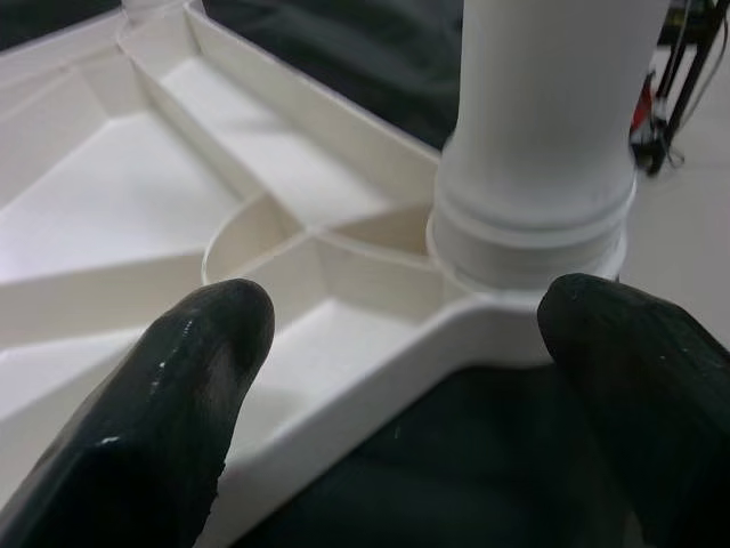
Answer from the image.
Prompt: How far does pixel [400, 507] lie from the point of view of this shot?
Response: Close to 10.4 centimetres.

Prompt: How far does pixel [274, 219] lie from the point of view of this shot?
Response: Close to 16.8 centimetres.

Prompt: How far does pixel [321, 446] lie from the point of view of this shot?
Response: Close to 10.6 centimetres.

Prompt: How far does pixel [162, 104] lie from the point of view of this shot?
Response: Close to 25.7 centimetres.

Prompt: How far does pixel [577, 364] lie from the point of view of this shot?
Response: Close to 8.5 centimetres.

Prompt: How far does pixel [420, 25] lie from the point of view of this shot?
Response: Close to 24.8 centimetres.

